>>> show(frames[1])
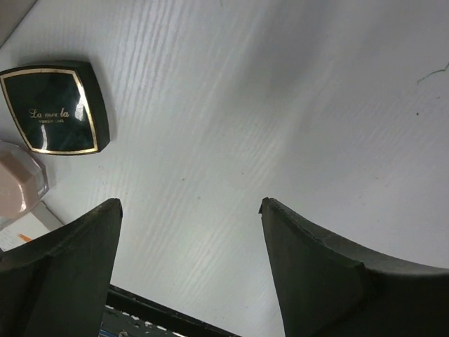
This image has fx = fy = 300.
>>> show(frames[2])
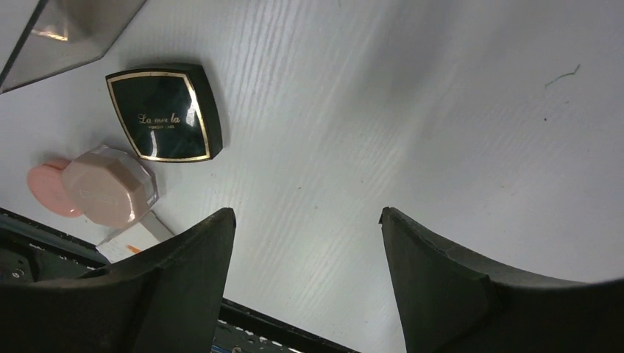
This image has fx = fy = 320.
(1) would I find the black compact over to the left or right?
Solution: Left.
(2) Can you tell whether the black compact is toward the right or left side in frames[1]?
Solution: Left.
